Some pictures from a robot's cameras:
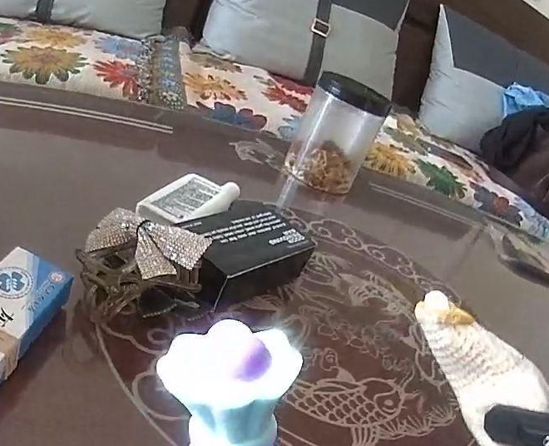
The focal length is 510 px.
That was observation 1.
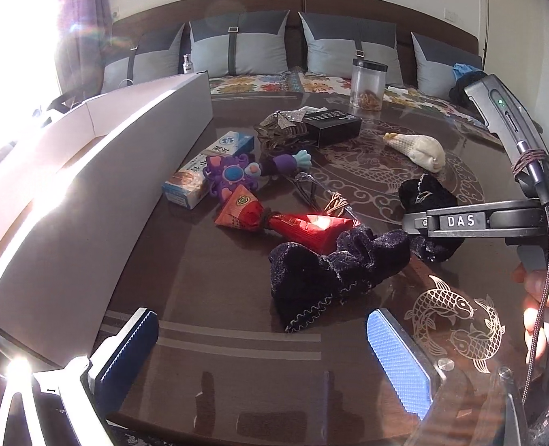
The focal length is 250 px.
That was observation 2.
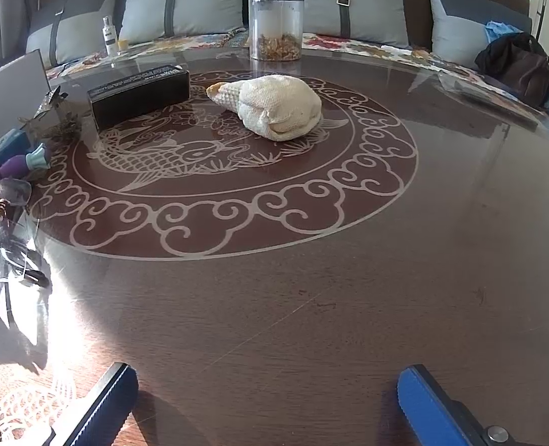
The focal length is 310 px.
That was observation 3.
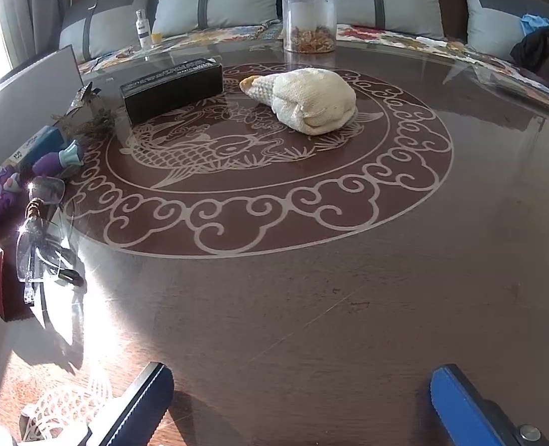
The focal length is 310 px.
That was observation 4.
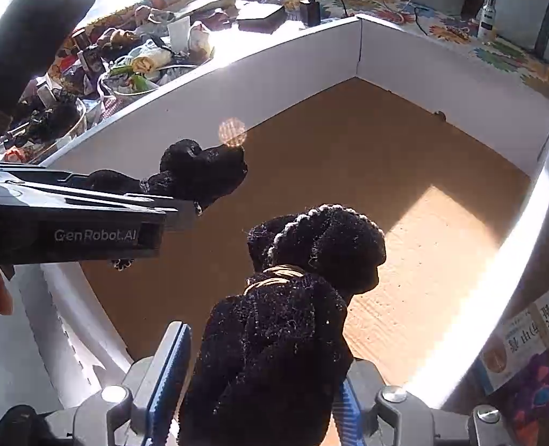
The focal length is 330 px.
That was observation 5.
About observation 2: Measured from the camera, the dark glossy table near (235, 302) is 18 centimetres away.
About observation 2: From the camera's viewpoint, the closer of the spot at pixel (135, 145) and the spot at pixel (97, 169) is the spot at pixel (97, 169).
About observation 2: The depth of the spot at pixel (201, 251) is 21 centimetres.
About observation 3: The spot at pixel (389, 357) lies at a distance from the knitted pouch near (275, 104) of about 18 centimetres.
